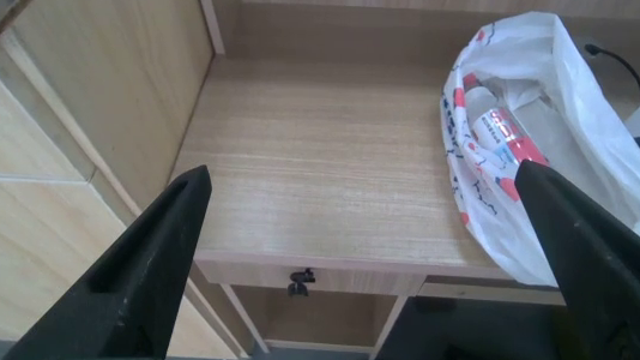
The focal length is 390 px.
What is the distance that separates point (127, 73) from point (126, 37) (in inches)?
1.29

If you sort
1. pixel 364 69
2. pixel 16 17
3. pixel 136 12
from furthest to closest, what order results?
1. pixel 364 69
2. pixel 136 12
3. pixel 16 17

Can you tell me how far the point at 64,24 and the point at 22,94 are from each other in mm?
62

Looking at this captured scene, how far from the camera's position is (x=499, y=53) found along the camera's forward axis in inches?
20.68

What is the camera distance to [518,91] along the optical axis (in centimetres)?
55.3

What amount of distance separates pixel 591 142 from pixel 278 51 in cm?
44.1

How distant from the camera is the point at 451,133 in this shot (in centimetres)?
47.3

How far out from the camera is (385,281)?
19.85 inches

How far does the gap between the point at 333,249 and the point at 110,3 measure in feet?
1.02

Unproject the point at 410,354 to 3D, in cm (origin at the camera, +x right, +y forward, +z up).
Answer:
(23.9, 102.5, -46.1)

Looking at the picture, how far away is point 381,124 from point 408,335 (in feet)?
2.42

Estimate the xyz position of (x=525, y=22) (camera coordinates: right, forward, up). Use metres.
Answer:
(0.261, 0.502, 0.200)

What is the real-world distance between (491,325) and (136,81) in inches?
42.04

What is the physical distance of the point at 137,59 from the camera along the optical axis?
15.57 inches

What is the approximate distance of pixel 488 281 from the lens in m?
0.49

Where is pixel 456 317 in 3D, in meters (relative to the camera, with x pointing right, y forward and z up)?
(0.380, 1.084, -0.383)

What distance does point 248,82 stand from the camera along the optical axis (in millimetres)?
578

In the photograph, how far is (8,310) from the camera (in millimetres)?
670

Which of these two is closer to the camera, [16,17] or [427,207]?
[16,17]

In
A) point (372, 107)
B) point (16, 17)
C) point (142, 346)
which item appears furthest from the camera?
point (372, 107)

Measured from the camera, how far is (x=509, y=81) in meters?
0.55

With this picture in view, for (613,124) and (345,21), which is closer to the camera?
(613,124)
